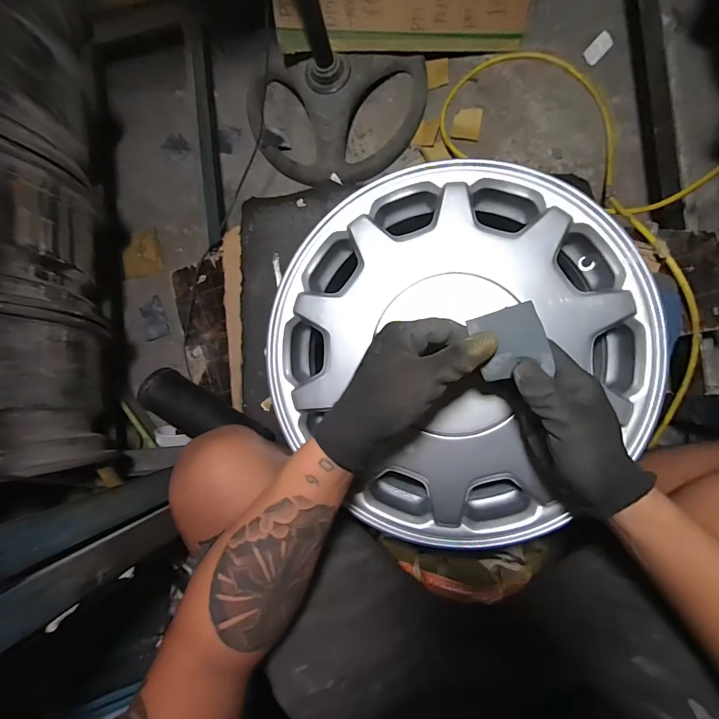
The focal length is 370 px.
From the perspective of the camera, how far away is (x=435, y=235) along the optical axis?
418 mm

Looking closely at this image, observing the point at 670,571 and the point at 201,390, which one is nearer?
the point at 670,571

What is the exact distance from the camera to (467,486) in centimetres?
41.8

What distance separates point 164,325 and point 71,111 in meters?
0.433

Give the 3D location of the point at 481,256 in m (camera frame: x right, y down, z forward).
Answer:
(0.134, -0.113, 0.411)

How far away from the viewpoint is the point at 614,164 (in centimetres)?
76.3

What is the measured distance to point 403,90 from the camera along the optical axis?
843mm

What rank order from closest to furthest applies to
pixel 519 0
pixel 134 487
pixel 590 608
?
pixel 590 608 → pixel 134 487 → pixel 519 0

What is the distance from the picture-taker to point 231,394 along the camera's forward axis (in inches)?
26.42

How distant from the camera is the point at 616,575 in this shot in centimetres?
38.3

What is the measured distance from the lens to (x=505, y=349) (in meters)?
0.296

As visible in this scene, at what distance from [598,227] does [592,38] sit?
70.1 cm

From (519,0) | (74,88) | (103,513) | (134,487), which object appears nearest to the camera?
(103,513)

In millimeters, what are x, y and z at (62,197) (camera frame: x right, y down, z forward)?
(-498, -272, 628)

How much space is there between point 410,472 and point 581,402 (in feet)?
0.677

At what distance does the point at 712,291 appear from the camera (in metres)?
0.569

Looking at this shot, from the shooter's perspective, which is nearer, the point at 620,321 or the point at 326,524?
the point at 326,524

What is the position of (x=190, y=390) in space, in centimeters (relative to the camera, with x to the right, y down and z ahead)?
(-29.4, 5.4, 65.1)

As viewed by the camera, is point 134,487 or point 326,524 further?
point 134,487

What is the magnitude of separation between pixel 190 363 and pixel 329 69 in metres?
0.658

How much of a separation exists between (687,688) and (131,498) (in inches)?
23.12

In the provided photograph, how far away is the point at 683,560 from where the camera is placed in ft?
0.884

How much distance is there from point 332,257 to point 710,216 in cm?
80.5
